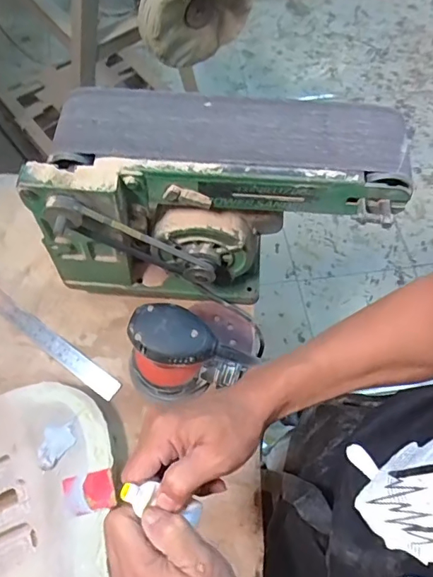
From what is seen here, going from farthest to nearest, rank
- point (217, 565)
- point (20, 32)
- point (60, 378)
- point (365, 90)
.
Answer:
point (365, 90) > point (20, 32) > point (60, 378) > point (217, 565)

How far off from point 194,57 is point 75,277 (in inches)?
25.02

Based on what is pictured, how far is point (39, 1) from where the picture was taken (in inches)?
45.38

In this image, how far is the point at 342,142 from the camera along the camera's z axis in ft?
1.764

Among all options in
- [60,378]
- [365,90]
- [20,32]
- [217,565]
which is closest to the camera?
[217,565]

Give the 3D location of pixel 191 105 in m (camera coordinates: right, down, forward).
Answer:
(-0.030, -0.212, 0.551)

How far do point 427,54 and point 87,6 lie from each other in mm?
1756

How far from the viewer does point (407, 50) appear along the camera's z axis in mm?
2161

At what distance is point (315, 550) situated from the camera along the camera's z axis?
407mm

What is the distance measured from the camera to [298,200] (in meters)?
0.543

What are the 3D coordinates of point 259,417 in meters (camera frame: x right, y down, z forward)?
(0.034, 0.102, 0.378)

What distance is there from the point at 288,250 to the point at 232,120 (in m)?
1.093

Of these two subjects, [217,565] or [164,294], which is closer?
[217,565]

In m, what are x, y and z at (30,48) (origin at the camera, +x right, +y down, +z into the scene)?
(-0.678, -0.875, 1.717)

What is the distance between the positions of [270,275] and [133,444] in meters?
0.978

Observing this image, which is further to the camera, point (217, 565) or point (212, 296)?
point (212, 296)

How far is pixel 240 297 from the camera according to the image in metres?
0.728

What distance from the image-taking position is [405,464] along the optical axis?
312 millimetres

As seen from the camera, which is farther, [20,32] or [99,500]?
[20,32]

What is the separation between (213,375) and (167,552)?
0.332 meters

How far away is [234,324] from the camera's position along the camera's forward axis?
2.384 feet

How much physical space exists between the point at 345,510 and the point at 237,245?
340 millimetres

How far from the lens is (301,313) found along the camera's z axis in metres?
1.504
